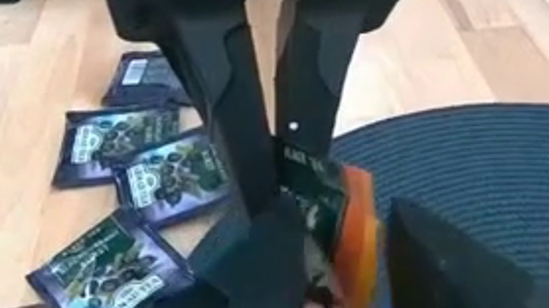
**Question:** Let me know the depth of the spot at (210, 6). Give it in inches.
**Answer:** The depth of the spot at (210, 6) is 5.6 inches.

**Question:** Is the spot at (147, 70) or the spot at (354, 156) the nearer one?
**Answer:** In the depth comparison of the spot at (147, 70) and the spot at (354, 156), the closer one is the spot at (354, 156).

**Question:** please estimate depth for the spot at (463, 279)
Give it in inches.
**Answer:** The depth of the spot at (463, 279) is 3.0 inches.

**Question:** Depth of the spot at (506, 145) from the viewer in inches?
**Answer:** From the viewpoint of this photo, the spot at (506, 145) is 14.9 inches away.

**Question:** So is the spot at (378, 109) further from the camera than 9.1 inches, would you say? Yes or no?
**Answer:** yes

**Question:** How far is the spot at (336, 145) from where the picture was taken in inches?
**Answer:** The range from the camera to the spot at (336, 145) is 15.5 inches.

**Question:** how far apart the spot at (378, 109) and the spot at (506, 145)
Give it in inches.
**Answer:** The distance separating the spot at (378, 109) and the spot at (506, 145) is roughly 3.3 inches.

